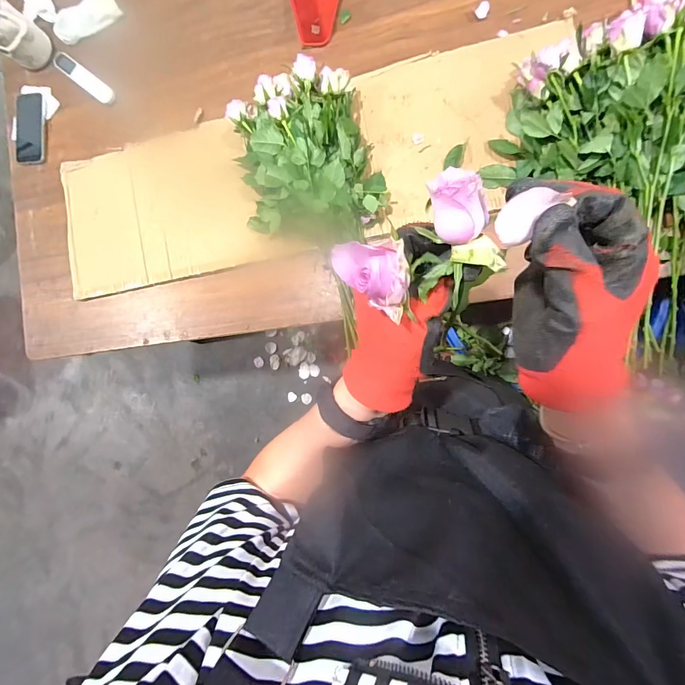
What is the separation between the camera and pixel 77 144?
81.7 cm

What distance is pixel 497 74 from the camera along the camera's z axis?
59.0cm

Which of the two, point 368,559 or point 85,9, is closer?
point 368,559

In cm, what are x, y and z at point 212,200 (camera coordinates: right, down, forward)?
(-26.6, -29.4, 69.6)

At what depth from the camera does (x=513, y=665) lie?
0.181 m

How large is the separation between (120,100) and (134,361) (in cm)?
101.5

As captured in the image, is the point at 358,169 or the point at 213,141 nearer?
the point at 358,169

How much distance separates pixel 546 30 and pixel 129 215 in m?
0.883

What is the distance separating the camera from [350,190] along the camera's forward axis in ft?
2.014

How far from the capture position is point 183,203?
71.5cm

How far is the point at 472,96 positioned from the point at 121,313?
0.819 m

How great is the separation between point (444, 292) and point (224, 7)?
932 mm

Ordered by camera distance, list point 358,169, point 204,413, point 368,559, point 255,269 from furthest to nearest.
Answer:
point 204,413 → point 255,269 → point 358,169 → point 368,559

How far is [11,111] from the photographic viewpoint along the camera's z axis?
0.871 m

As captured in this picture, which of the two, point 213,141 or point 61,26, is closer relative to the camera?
point 213,141

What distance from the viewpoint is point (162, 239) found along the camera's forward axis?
28.51 inches

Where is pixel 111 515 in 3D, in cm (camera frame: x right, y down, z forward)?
(-107.8, 79.8, 168.9)

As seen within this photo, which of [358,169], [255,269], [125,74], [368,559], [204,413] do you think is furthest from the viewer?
[204,413]

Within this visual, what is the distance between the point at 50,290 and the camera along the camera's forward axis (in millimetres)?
794

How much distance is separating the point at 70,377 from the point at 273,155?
156.9 cm

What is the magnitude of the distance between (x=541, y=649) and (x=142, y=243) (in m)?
0.839

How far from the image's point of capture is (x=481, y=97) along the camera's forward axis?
597 mm

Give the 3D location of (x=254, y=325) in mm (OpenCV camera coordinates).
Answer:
(-177, -37, 695)
